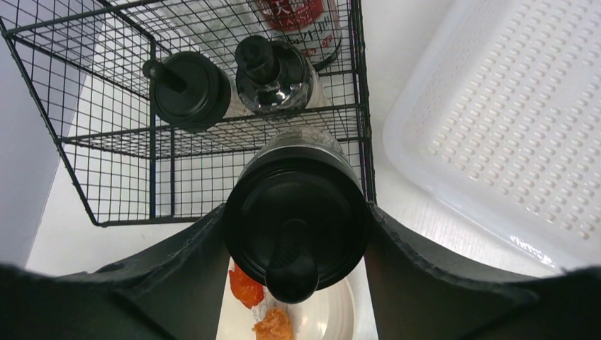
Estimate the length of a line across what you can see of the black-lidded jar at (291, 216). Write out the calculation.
Real span ~ 6.1 cm
Endpoints: (229, 251), (358, 180)
Span in pixels = sqrt((358 - 229)**2 + (251 - 180)**2) = 147 px
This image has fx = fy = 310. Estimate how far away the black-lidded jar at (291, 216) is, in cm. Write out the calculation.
Distance = focal length * real span / span in pixels = 310 * 6.1 / 147 = 12.9 cm
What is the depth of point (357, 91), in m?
0.350
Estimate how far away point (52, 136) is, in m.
0.250
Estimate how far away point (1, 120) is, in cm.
41.1
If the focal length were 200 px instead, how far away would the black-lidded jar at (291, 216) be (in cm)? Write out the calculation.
Distance = focal length * real span / span in pixels = 200 * 6.1 / 147 = 8.3 cm
